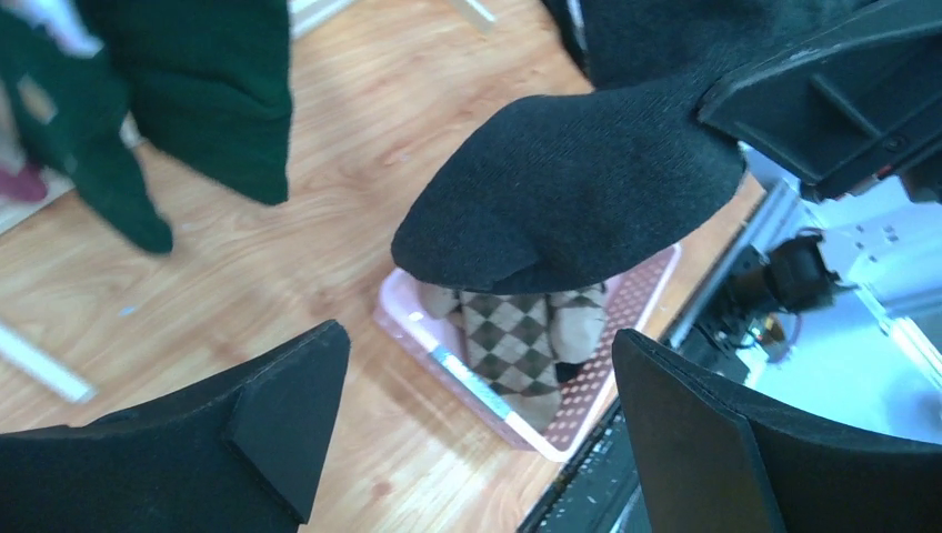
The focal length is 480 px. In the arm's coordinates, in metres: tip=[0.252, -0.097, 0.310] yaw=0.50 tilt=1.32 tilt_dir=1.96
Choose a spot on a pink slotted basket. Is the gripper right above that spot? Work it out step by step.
Pink slotted basket: pixel (427, 335)
Where the gripper would land: (342, 427)
Offset right in the image: about 0.045 m
Offset up in the image: about 0.064 m
Image right, in the arm's axes = (cos(yaw), sin(yaw)) = (cos(0.50), sin(0.50)) = (0.878, 0.479)
Image up, in the arm's axes = (-sin(yaw), cos(yaw)) = (-0.479, 0.878)
Move = offset right * image right + offset up * image up = 0.045 * (0.878, 0.479) + 0.064 * (-0.479, 0.878) = (0.009, 0.078) m
New position = tip + move = (0.252, -0.097) + (0.009, 0.078) = (0.261, -0.019) m
Length of the move = sqrt(0.009^2 + 0.078^2) = 0.079 m
Lined up (within 0.02 m)? 0.079 >= 0.02, so no
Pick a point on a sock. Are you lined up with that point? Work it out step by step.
Sock: pixel (593, 174)
Where the gripper would land: (342, 427)
Offset right in the image: about 0.033 m
Offset up in the image: about 0.055 m
Image right, in the arm's axes = (cos(yaw), sin(yaw)) = (cos(0.50), sin(0.50)) = (0.878, 0.479)
Image up, in the arm's axes = (-sin(yaw), cos(yaw)) = (-0.479, 0.878)
Move = offset right * image right + offset up * image up = 0.033 * (0.878, 0.479) + 0.055 * (-0.479, 0.878) = (0.003, 0.064) m
New position = tip + move = (0.252, -0.097) + (0.003, 0.064) = (0.255, -0.033) m
Length of the move = sqrt(0.003^2 + 0.064^2) = 0.064 m
Lined up (within 0.02 m)? 0.064 >= 0.02, so no
